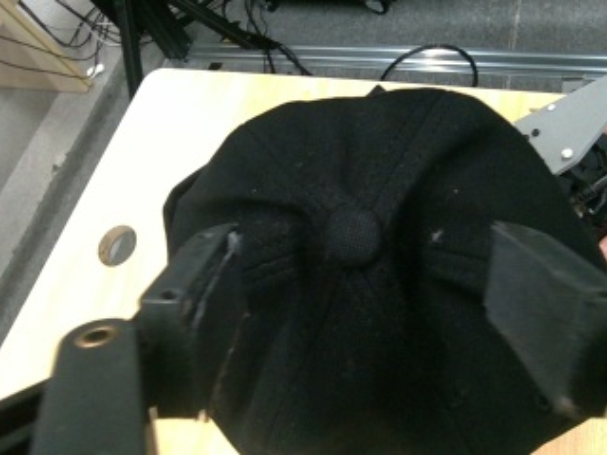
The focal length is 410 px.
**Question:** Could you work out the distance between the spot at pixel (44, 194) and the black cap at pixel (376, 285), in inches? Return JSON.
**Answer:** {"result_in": 60.2}

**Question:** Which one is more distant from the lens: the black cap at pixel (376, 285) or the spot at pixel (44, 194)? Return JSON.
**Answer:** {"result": "spot at pixel (44, 194)"}

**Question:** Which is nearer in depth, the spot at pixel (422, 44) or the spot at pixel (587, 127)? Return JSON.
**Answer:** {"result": "spot at pixel (587, 127)"}

